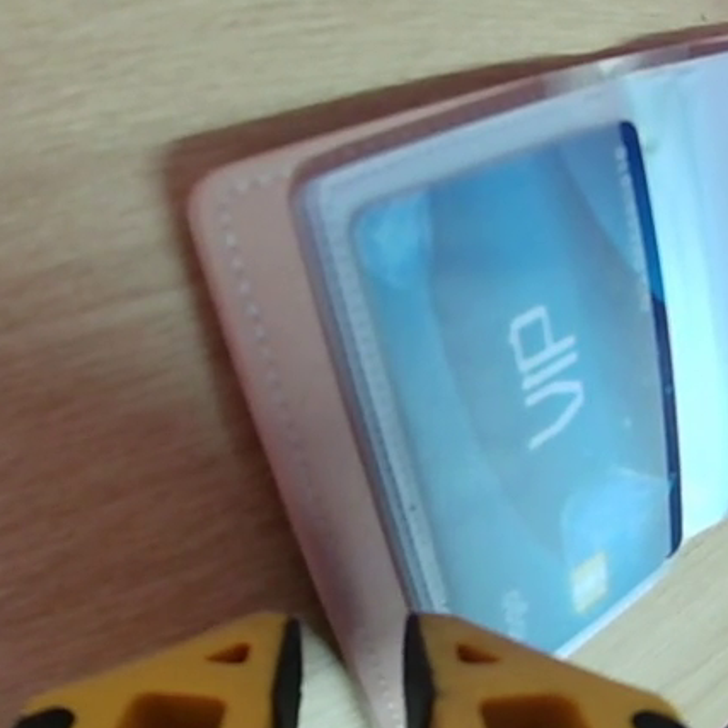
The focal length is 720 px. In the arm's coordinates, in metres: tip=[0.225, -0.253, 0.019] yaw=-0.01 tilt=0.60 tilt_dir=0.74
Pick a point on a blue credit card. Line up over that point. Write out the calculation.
Blue credit card: pixel (508, 275)
Where the gripper would land: (332, 614)
Gap right in the picture ~ 0.023 m
Gap up in the picture ~ 0.049 m
Picture right, in the arm's axes = (cos(yaw), sin(yaw)) = (cos(-0.01), sin(-0.01)) = (1.000, -0.010)
Picture up, in the arm's axes = (-sin(yaw), cos(yaw)) = (0.010, 1.000)
Move = gap right * picture right + gap up * picture up = 0.023 * (1.000, -0.010) + 0.049 * (0.010, 1.000) = (0.023, 0.049) m
Target = tip + move = (0.225, -0.253) + (0.023, 0.049) = (0.248, -0.204) m
Length of the move = sqrt(0.023**2 + 0.049**2) = 0.054 m
Already lined up (within 0.02 m)? 0.054 >= 0.02, so no
